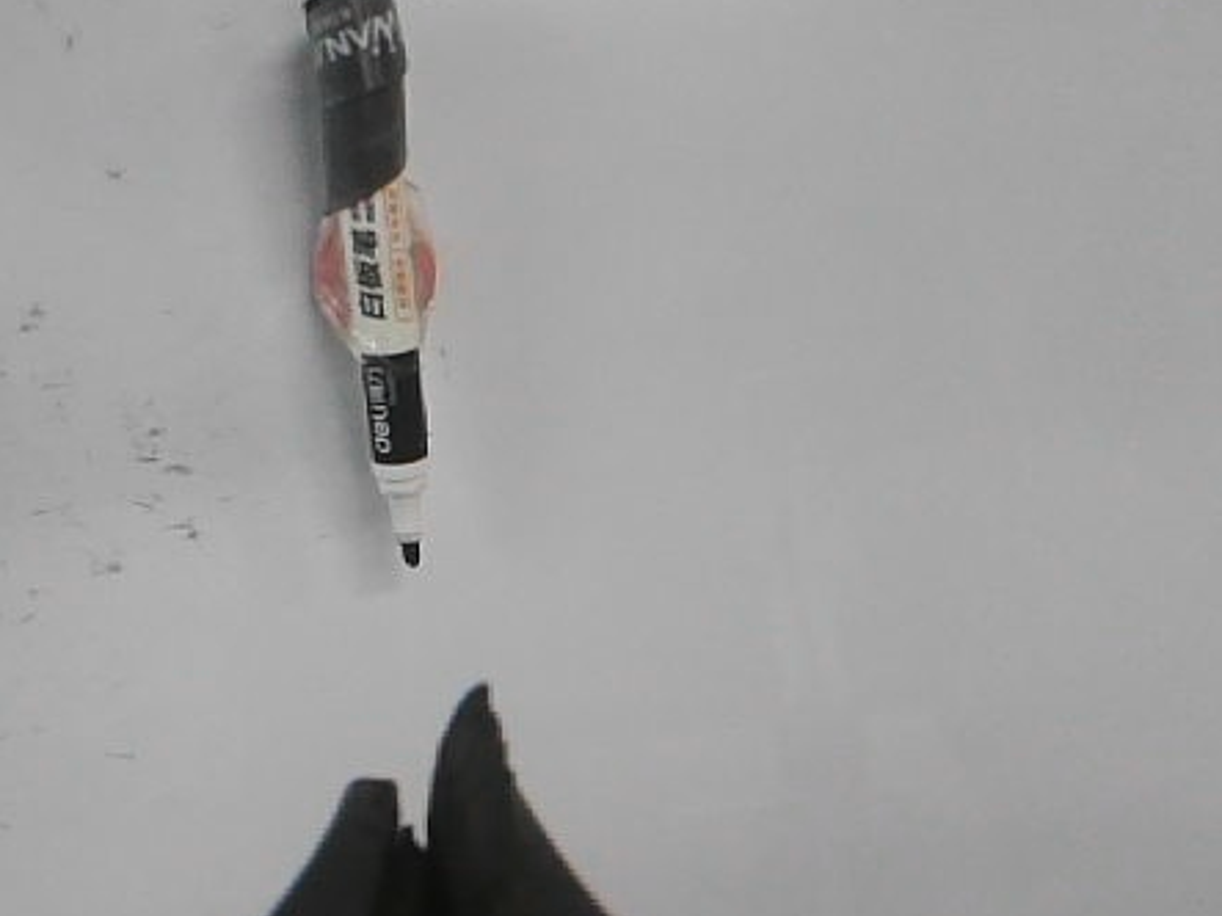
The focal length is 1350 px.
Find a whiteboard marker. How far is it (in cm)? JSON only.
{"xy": [371, 252], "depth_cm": 30.2}
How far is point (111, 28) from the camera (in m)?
0.305
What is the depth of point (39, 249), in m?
0.321
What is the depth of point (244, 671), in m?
0.366
